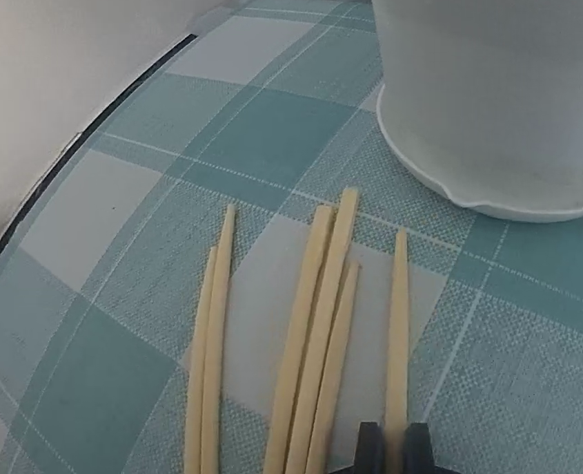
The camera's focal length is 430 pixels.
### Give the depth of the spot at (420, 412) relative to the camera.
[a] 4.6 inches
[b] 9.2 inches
a

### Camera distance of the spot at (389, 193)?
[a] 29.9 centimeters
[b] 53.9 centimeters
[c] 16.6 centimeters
c

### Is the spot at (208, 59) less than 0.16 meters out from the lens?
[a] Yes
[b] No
b

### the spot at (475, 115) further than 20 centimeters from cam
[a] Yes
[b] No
b

